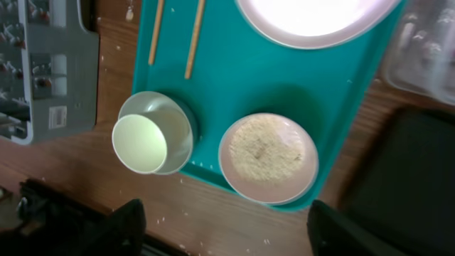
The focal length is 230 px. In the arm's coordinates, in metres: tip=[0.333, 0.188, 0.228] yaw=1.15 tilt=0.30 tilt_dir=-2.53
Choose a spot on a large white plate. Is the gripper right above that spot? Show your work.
Large white plate: at (306, 24)
Spot straight below the gripper: (269, 113)
Gap right in the picture: about 0.035 m
Gap up in the picture: about 0.101 m
Picture right, in the arm's axes = (cos(yaw), sin(yaw)) = (cos(1.15), sin(1.15)) = (0.408, 0.913)
Picture up, in the arm's axes = (-sin(yaw), cos(yaw)) = (-0.913, 0.408)
Move = gap right * picture right + gap up * picture up = 0.035 * (0.408, 0.913) + 0.101 * (-0.913, 0.408) = (-0.078, 0.073) m
Goal = tip + move = (0.333, 0.188) + (-0.078, 0.073) = (0.255, 0.261) m
Length of the move = sqrt((-0.078)^2 + 0.073^2) = 0.107 m
Lined up (within 0.02 m)? 0.107 >= 0.02, so no
